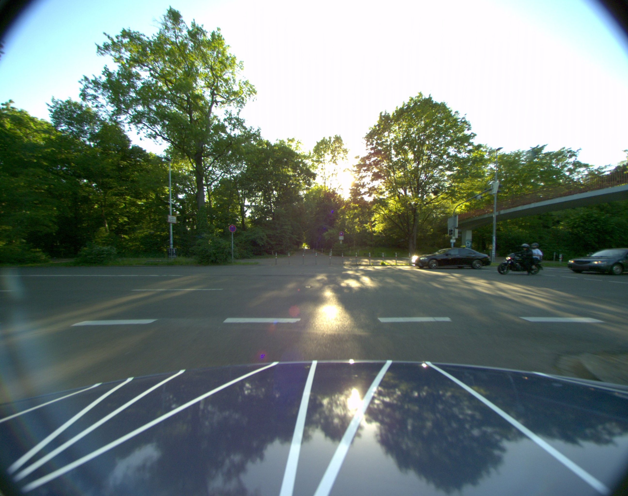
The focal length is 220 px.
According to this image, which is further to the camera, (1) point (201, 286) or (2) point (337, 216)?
(2) point (337, 216)

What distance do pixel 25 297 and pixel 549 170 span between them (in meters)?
48.6

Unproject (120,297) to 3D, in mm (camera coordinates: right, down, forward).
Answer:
(-6131, 1475, 6941)

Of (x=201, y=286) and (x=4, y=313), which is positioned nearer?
(x=4, y=313)

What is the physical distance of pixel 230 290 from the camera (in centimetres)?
774

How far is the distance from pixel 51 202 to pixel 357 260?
26.6 meters

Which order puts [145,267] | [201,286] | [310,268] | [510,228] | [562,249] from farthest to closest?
1. [510,228]
2. [562,249]
3. [145,267]
4. [310,268]
5. [201,286]

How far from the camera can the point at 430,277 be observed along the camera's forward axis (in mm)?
10328

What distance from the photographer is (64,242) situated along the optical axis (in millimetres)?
25439

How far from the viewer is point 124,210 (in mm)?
28751

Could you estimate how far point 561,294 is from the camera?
7.19 meters

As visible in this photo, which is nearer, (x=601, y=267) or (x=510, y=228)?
(x=601, y=267)

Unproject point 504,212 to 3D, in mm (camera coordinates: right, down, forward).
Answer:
(21486, -4282, 25069)

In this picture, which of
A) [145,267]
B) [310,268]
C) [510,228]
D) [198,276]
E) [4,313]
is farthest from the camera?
[510,228]

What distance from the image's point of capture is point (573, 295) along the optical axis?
23.1ft

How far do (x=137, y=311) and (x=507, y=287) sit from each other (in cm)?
1174

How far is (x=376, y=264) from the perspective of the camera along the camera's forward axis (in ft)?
59.1

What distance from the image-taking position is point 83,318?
199 inches

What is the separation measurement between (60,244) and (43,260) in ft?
31.3

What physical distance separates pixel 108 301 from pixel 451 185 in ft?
84.9

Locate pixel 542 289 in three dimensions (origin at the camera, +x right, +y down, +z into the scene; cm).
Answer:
(817, 138, 791)

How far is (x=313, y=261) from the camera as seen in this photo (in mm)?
21578

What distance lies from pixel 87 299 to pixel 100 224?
2809 centimetres
